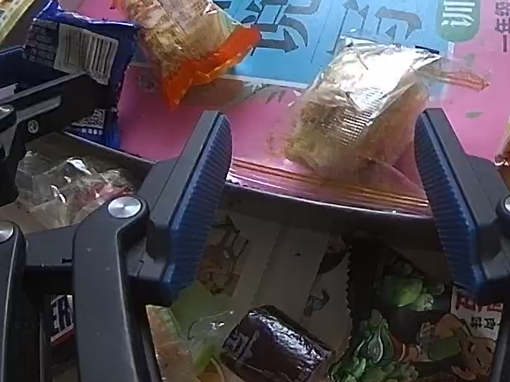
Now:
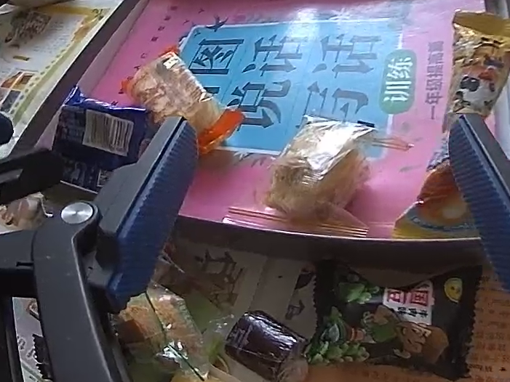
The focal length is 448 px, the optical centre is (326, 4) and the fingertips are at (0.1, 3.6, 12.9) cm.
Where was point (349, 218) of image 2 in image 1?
[401, 181]
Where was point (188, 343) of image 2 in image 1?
[169, 354]
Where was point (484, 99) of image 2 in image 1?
out of view
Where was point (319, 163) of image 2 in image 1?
[366, 102]
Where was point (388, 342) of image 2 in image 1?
[448, 359]
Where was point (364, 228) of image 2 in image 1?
[421, 198]
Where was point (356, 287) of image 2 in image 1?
[409, 285]
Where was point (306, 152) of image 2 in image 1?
[348, 85]
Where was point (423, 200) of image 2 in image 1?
[509, 162]
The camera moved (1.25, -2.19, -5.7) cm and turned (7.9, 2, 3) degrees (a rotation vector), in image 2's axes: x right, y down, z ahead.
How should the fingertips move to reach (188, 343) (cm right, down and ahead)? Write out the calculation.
Match in image 1: (169, 354)
Lens distortion: noticeable, but triangulation still works here
Without the rotation = (169, 354) rotated by (-7.9, -2, -3) degrees = (152, 482)
Shift in y = 482 - 343 = 139 px
Pixels from centre = 482 - 4 = 478 px
Depth = (focal length * move down - pixels from centre * move ahead) / shift = (448 * (-2.19) - 478 * (-5.7)) / 139 = (-981.12 - (-2724.6)) / 139 = 1743.48 / 139 = 12.5 cm
Right of the camera: about -5.1 cm
Down from the camera: about 12.6 cm
Offset = (right, down, depth) - fingertips = (-5.1, 12.6, 12.5) - (0.1, 3.6, 12.9) = (-5.2, 9.0, -0.4) cm
Between the fingers? no
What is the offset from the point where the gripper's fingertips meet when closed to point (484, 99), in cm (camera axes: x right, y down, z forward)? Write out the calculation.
Match in image 1: out of view, so can't triangulate
Estimated depth: about 18.1 cm
Right of the camera: about 6.8 cm
Down from the camera: about 4.1 cm
Offset = (right, down, depth) - fingertips = (6.8, 4.1, 18.1) - (0.1, 3.6, 12.9) = (6.7, 0.5, 5.2) cm
Between the fingers? no
